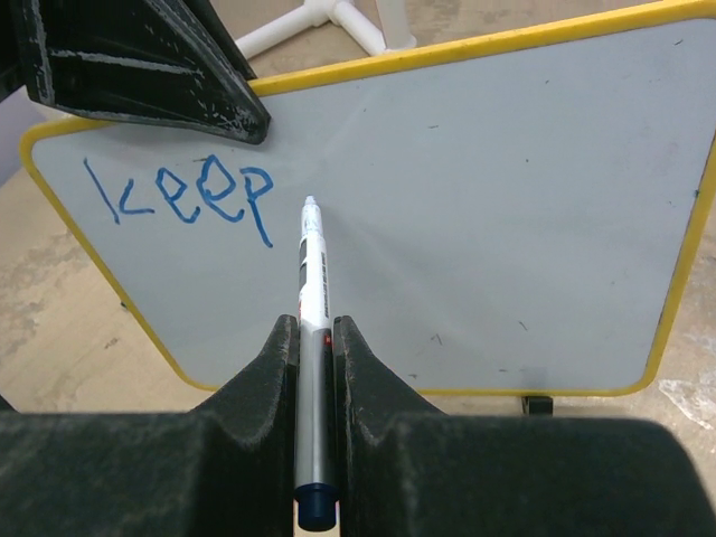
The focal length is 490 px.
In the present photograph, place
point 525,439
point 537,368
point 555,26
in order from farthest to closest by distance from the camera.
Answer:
point 537,368
point 555,26
point 525,439

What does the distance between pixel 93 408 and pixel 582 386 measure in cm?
36.5

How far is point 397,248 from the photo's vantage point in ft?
0.773

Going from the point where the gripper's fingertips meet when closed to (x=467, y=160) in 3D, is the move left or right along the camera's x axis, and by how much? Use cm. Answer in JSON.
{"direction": "right", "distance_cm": 5.6}

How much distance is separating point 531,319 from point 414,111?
0.419 ft

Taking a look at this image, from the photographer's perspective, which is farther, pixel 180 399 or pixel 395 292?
pixel 180 399

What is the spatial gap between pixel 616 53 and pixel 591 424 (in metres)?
0.166

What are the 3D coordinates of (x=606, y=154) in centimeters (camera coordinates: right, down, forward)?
(9.3, -4.3, 18.8)

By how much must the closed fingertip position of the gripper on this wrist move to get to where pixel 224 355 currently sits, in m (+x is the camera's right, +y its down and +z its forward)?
(-0.075, 0.028, 0.164)

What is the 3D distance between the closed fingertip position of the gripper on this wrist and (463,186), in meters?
0.103

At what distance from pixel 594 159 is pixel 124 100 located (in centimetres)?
18.1

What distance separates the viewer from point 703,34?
0.516ft

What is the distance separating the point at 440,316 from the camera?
263 mm

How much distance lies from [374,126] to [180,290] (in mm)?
151

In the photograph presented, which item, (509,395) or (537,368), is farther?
(509,395)

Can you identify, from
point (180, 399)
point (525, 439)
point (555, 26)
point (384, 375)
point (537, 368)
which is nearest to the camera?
point (525, 439)

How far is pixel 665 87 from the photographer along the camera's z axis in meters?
0.169

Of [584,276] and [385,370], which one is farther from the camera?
[584,276]

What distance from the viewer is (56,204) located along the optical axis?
9.56 inches

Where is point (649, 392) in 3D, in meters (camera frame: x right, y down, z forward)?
(0.173, 0.074, 0.299)

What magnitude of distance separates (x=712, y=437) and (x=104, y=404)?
41.9 cm

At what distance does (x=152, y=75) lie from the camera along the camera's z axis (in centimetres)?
17.4

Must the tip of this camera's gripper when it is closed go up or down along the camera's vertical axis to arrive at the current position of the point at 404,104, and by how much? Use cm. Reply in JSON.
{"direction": "up", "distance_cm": 9.0}

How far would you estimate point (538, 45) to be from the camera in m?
0.165

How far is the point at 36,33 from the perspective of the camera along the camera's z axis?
0.155 m

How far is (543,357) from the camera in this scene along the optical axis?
27.2 centimetres

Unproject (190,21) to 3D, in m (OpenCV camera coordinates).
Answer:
(-0.059, -0.087, 0.168)
